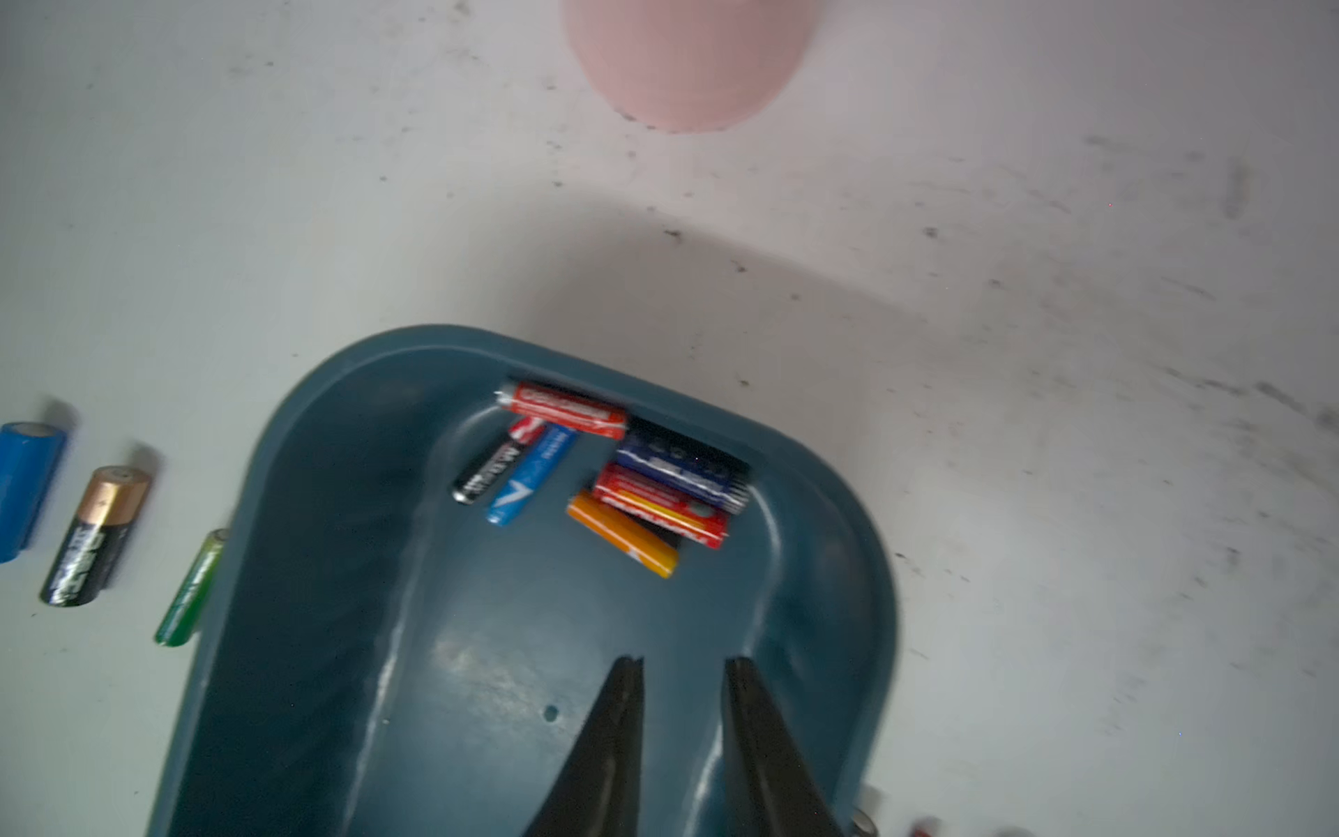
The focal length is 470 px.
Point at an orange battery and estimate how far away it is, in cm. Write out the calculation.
Position in the image: (623, 540)
Opposite edges: (573, 499), (675, 567)
Span in pixels = √((675 - 573)² + (567 - 499)²) = 123 px
Physical span ≈ 4.3 cm
Distance from the camera = focal length · physical span / span in pixels = 470 · 4.3 / 123 = 16.4 cm
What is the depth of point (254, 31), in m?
0.166
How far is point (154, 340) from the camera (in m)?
0.171
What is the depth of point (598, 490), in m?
0.167
